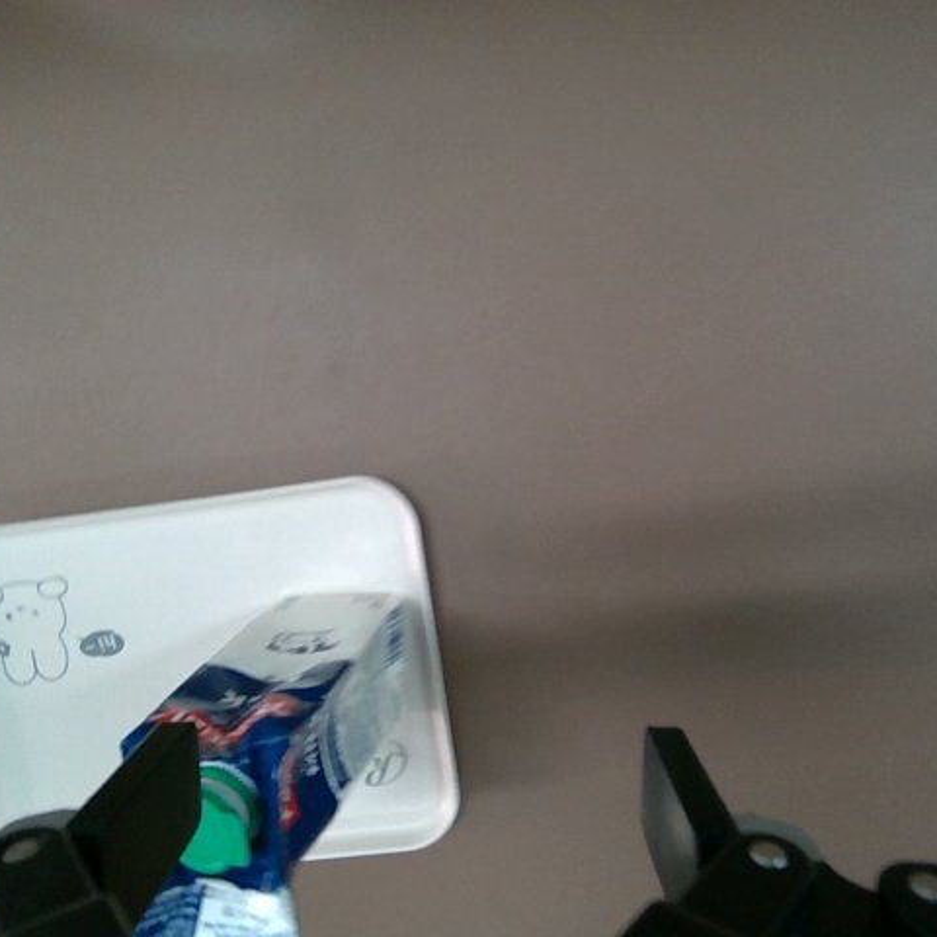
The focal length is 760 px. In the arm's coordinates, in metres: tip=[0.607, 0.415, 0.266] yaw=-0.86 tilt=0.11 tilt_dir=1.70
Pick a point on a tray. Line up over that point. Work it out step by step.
Tray: pixel (145, 567)
Spot straight below the gripper: (500, 550)
Error right in the picture ≈ -0.211 m
Error up in the picture ≈ -0.011 m
Picture right, in the arm's axes = (cos(yaw), sin(yaw)) = (cos(-0.86), sin(-0.86)) = (0.652, -0.758)
Picture up, in the arm's axes = (-sin(yaw), cos(yaw)) = (0.758, 0.652)
Move = error right × picture right + error up × picture up = -0.211 × (0.652, -0.758) + (-0.011) × (0.758, 0.652) = (-0.146, 0.153) m
Target = tip + move = (0.607, 0.415) + (-0.146, 0.153) = (0.461, 0.568) m
Length of the move = √((-0.146)² + 0.153²) = 0.211 m
Lined up to begin with (within 0.02 m)? 0.211 ≥ 0.02, so no
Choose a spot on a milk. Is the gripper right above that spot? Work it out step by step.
Milk: pixel (309, 711)
Spot straight below the gripper: (500, 550)
Error right in the picture ≈ -0.065 m
Error up in the picture ≈ -0.039 m
Picture right, in the arm's axes = (cos(yaw), sin(yaw)) = (cos(-0.86), sin(-0.86)) = (0.652, -0.758)
Picture up, in the arm's axes = (-sin(yaw), cos(yaw)) = (0.758, 0.652)
Move = error right × picture right + error up × picture up = -0.065 × (0.652, -0.758) + (-0.039) × (0.758, 0.652) = (-0.072, 0.024) m
Target = tip + move = (0.607, 0.415) + (-0.072, 0.024) = (0.535, 0.439) m
Length of the move = √((-0.072)² + 0.024²) = 0.076 m
Lined up (within 0.02 m)? 0.076 ≥ 0.02, so no
